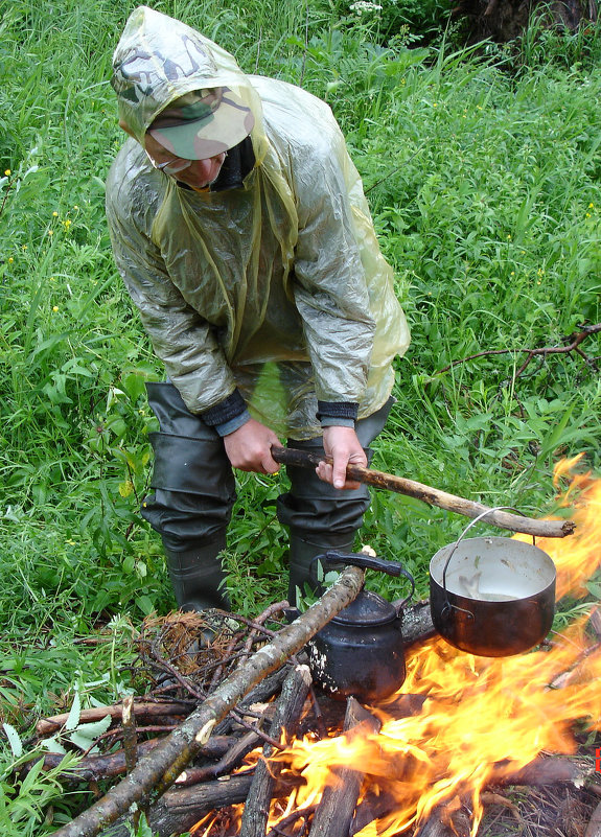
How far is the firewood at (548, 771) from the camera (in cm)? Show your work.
Edge pixels: (493, 768), (591, 772)
Physical size ≈ 29.9 cm
Size in the image = √((591 - 493)² + (772 - 768)²) = 98 px
Focal length ≈ 830 px
Distance from the camera = focal length × physical size / size in the image = 830 × 29.9 / 98 = 253.2 cm
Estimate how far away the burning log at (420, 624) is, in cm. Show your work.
Edge pixels: (414, 604), (421, 642)
Physical size ≈ 14.2 cm
Size in the image = √((421 - 414)² + (642 - 604)²) = 39 px
Distance from the camera = focal length × physical size / size in the image = 830 × 14.2 / 39 = 302.2 cm
